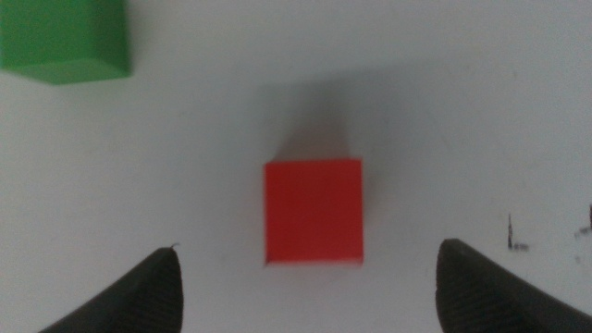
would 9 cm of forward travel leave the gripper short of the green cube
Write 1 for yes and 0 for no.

1

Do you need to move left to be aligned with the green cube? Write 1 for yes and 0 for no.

1

